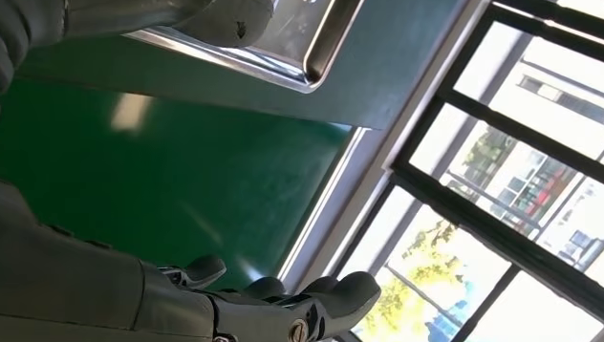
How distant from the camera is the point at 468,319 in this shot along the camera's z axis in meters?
1.884

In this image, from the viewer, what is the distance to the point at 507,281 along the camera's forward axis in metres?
1.770

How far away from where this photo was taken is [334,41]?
1.119 ft

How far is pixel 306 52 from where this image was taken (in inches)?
13.07

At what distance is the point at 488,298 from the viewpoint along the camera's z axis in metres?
1.826

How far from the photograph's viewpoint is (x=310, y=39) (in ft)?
1.077
